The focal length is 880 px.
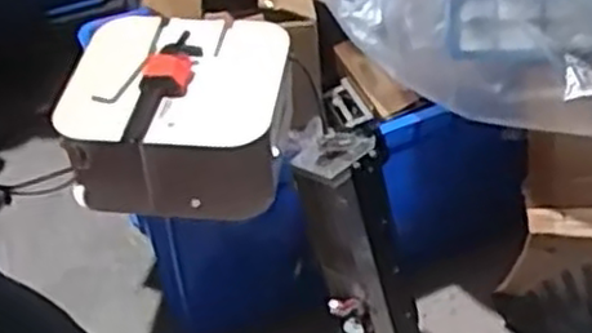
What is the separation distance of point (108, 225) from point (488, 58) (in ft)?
2.198

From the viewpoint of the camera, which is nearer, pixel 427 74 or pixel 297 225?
pixel 427 74

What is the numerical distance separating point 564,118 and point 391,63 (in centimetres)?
25.2

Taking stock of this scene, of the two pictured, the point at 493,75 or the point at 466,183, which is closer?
the point at 493,75

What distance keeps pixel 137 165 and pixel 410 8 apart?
1.310ft

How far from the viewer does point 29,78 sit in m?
1.658

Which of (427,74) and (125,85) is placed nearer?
(125,85)

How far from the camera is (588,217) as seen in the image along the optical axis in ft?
3.499

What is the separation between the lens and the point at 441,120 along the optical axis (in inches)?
44.30

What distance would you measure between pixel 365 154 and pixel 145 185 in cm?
25.1

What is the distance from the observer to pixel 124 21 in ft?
3.706

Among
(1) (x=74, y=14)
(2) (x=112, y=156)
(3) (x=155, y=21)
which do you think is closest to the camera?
(2) (x=112, y=156)

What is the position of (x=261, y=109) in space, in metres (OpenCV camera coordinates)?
(-0.038, -0.063, 0.963)

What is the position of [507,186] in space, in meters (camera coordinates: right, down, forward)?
(0.302, 0.029, 1.245)

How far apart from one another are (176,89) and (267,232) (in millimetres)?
358

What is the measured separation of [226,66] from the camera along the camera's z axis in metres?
1.045

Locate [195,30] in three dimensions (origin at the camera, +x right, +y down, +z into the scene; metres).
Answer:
(-0.121, -0.163, 1.061)

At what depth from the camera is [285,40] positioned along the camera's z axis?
106.3 centimetres

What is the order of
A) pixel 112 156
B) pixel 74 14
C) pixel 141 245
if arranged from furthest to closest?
1. pixel 74 14
2. pixel 141 245
3. pixel 112 156

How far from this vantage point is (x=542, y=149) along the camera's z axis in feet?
3.426

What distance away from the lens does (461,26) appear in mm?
1031

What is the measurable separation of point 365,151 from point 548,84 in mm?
228

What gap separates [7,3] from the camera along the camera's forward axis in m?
1.582
